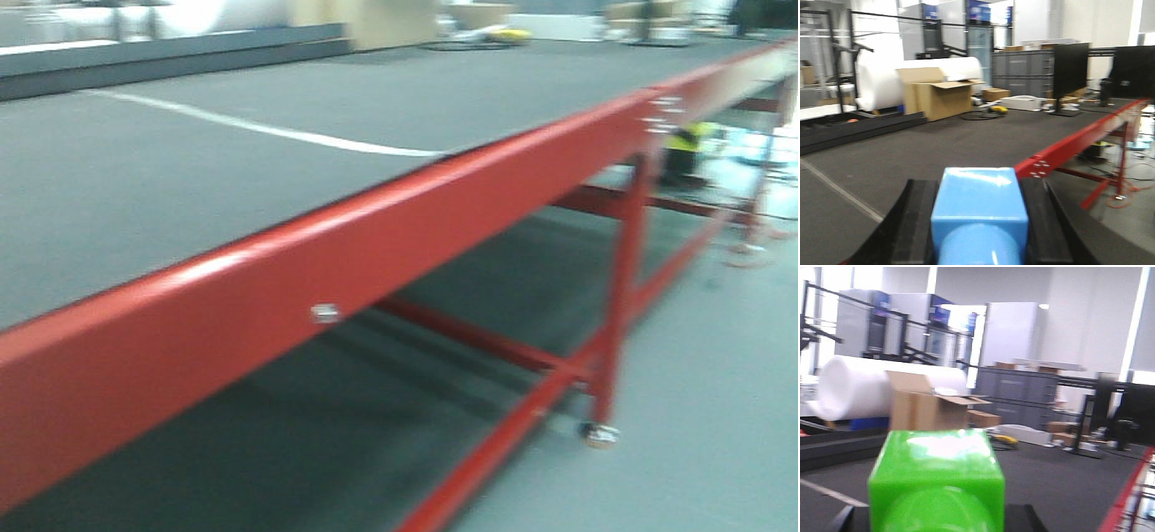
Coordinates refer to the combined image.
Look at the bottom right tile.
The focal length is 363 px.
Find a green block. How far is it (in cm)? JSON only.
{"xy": [937, 522], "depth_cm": 8.8}
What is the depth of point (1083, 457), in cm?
199.0
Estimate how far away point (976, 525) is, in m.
0.09
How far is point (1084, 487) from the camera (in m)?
1.41
